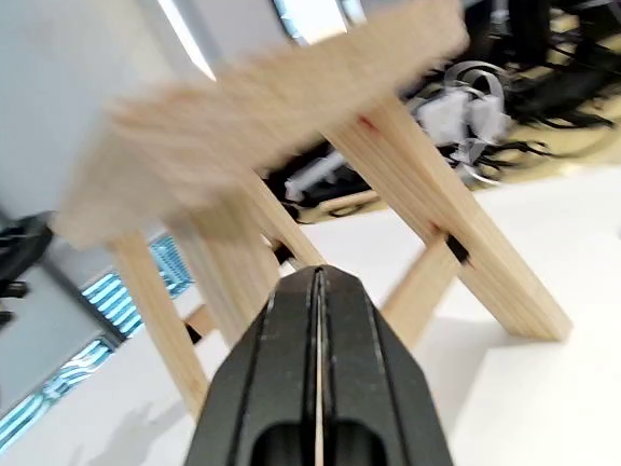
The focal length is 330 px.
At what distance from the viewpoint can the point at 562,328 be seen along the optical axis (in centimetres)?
20.8

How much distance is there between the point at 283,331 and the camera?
65 mm

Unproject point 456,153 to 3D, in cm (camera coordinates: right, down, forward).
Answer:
(22.6, -12.2, 50.9)

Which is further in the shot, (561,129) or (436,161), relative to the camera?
(561,129)

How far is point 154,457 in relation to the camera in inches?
12.58

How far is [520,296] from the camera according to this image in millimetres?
199

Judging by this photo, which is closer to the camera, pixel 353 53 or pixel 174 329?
pixel 353 53

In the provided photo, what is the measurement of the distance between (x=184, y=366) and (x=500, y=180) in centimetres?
43.7

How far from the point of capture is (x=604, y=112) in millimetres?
454

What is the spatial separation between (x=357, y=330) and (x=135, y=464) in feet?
1.271

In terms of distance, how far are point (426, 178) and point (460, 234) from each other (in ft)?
0.131

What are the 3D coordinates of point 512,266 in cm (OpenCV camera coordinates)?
(12.1, 2.0, 19.1)

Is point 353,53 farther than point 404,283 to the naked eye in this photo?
No

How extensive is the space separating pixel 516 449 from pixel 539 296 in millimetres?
91

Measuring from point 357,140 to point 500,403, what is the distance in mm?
182

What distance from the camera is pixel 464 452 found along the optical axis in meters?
0.183

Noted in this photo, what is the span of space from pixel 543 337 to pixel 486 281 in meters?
0.065

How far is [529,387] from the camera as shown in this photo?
0.638 ft

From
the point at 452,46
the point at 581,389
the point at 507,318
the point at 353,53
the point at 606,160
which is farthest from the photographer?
the point at 606,160

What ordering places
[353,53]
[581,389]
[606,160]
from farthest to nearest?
1. [606,160]
2. [581,389]
3. [353,53]

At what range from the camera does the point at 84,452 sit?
0.389 m

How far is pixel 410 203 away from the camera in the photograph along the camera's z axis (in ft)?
0.604

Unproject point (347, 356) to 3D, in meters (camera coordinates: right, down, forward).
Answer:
(0.007, 0.023, 0.060)
